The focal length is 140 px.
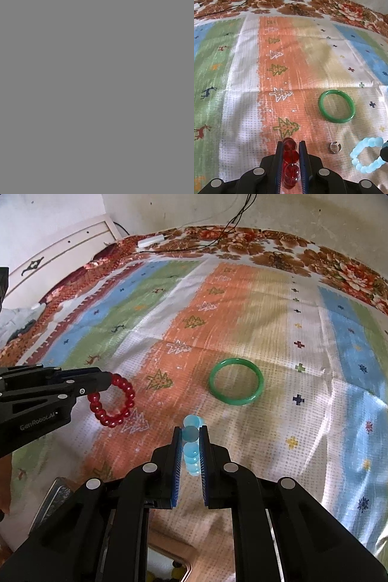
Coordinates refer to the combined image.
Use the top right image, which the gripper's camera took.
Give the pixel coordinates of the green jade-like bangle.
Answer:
(337, 106)

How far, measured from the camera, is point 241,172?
15.4cm

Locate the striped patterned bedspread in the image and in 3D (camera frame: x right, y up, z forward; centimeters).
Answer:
[221, 98], at (-12.5, 0.0, 22.5)

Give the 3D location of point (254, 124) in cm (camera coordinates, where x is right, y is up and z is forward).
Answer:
(-5.6, -4.1, 20.6)

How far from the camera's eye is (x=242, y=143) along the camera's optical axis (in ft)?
0.596

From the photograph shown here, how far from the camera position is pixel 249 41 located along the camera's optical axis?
355mm

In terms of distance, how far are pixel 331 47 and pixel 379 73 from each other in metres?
0.165

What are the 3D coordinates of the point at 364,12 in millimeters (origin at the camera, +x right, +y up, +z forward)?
(480, 580, 696)

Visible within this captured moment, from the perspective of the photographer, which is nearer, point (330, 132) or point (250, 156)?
point (250, 156)

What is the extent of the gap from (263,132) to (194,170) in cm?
12.5

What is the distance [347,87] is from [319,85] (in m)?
0.064

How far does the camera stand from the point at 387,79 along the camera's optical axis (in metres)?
0.334

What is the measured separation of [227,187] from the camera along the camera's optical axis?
0.196 ft

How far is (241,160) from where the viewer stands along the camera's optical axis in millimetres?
166

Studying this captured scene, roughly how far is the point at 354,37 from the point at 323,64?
0.301 metres

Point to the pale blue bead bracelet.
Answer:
(367, 155)

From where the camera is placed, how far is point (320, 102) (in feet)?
0.819

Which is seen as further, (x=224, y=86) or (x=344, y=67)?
(x=344, y=67)

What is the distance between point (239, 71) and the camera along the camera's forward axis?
0.904 ft

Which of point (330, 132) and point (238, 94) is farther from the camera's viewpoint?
point (238, 94)
